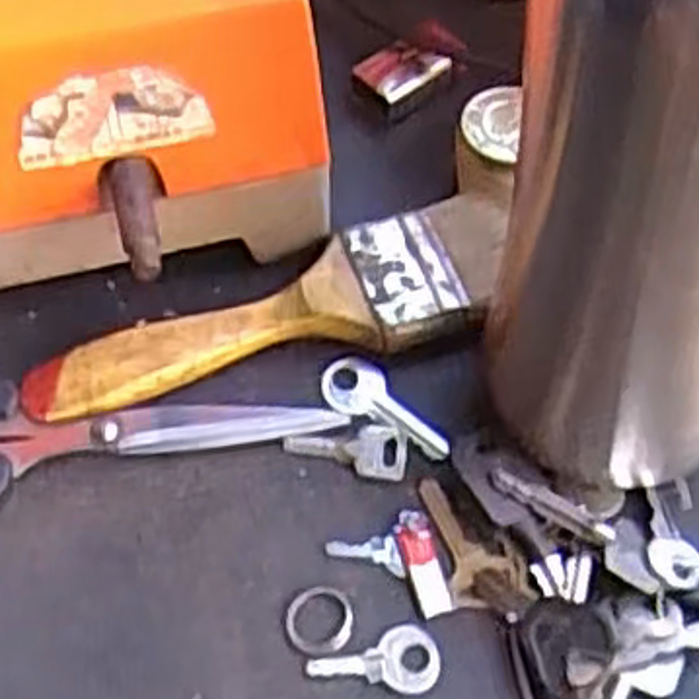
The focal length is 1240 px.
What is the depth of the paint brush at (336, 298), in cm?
42.1
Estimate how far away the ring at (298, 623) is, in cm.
36.7
